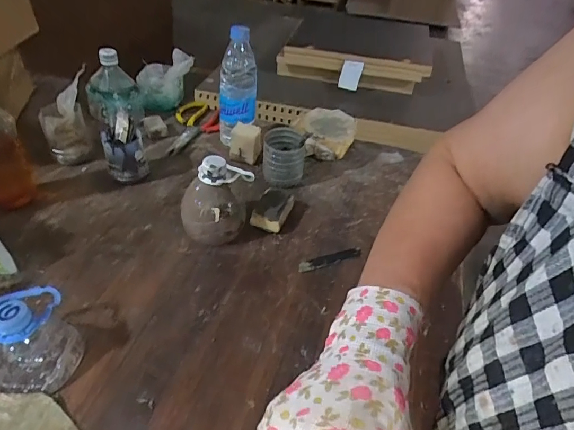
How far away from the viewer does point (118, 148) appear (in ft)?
2.012

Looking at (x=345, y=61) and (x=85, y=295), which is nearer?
(x=85, y=295)

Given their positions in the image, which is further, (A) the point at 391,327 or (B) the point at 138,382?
(B) the point at 138,382

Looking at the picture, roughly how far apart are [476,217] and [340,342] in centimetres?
16.2

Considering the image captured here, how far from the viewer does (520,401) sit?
0.665 feet

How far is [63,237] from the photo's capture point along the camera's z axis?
565 mm

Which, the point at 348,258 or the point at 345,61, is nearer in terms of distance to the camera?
the point at 348,258

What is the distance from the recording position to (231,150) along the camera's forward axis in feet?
2.390

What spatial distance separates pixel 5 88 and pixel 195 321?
1.942ft

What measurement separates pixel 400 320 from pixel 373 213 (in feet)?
1.330

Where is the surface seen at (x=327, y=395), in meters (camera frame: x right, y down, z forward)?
(0.022, 0.098, 0.219)

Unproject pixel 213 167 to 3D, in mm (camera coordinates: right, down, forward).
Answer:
(-95, -62, 524)

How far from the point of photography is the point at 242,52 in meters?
0.685

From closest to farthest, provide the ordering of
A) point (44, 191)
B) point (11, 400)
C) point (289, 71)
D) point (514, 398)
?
point (514, 398)
point (11, 400)
point (44, 191)
point (289, 71)

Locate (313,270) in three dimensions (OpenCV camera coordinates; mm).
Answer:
(37, 77, 562)

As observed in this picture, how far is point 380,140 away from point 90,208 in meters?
1.028

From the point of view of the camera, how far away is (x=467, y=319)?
283mm

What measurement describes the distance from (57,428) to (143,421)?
78mm

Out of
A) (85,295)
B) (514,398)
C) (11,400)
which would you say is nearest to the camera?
(514,398)

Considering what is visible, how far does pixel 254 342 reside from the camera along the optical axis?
474 millimetres

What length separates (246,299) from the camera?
0.518m

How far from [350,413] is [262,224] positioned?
0.417m

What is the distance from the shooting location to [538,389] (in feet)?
0.638
